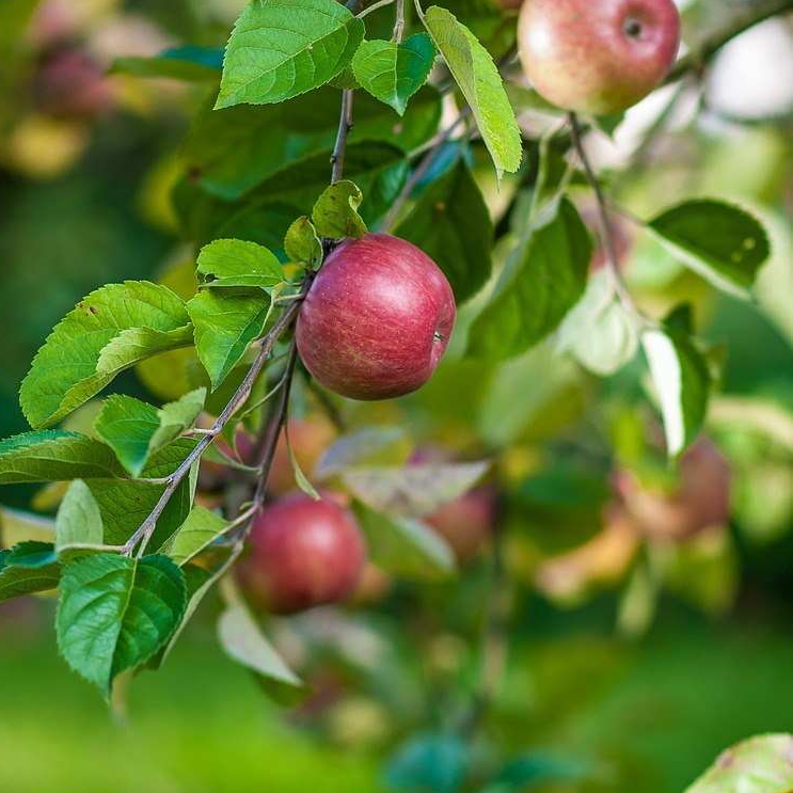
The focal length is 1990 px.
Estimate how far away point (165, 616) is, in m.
0.761
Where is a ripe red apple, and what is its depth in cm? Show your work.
Position in the image: (375, 319)
Edges: (344, 397), (408, 241)
Size in the image = sqrt((408 - 344)^2 + (397 - 241)^2) = 169 px
Physical size: about 7.1 cm
Depth = focal length * physical size / size in the image = 1990 * 7.1 / 169 = 83.6 cm
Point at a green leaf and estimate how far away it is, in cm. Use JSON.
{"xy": [33, 461], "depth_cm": 79.9}
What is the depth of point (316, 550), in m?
1.161
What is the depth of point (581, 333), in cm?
105.5
